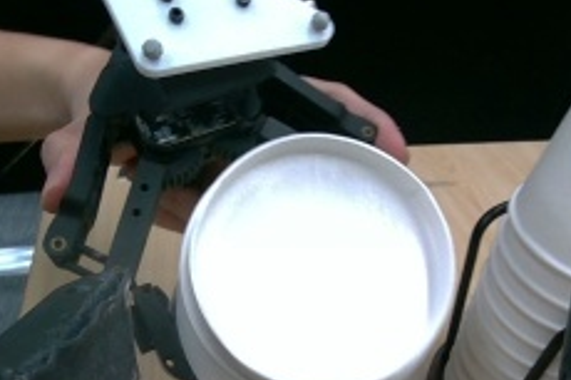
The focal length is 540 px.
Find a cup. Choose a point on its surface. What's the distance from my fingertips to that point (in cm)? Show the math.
Where the fingertips would meet: pixel (346, 299), depth ≈ 11.2 cm
Cup: pixel (319, 266), depth ≈ 13.1 cm
Ahead = object depth - fingertip depth = 13.1 - 11.2 = 1.9 cm
Right of the fingertips ≈ -0.5 cm
Down from the fingertips ≈ -0.7 cm
Total distance = √(ahead² + right² + down²) = √(1.9² + (-0.5)² + (-0.7)²) = 2.1 cm
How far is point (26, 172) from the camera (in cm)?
136.4
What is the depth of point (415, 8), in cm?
118.5
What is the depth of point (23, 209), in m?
1.435
